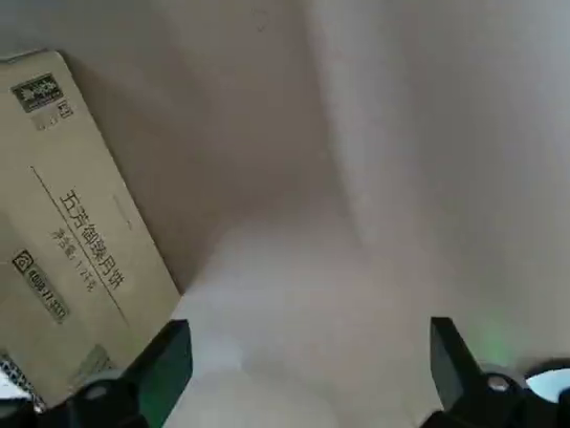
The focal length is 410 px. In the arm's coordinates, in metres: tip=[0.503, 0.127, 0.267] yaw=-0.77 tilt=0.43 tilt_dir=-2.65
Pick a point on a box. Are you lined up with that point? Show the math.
Box: at (89, 292)
Where the gripper would land: (365, 97)
Error right in the picture ≈ -0.272 m
Error up in the picture ≈ -0.179 m
Picture right, in the arm's axes = (cos(yaw), sin(yaw)) = (cos(-0.77), sin(-0.77)) = (0.718, -0.696)
Picture up, in the arm's axes = (-sin(yaw), cos(yaw)) = (0.696, 0.718)
Move = error right × picture right + error up × picture up = -0.272 × (0.718, -0.696) + (-0.179) × (0.696, 0.718) = (-0.320, 0.061) m
Goal = tip + move = (0.503, 0.127) + (-0.320, 0.061) = (0.183, 0.188) m
Length of the move = √((-0.320)² + 0.061²) = 0.326 m
Lined up (within 0.02 m)? 0.326 ≥ 0.02, so no
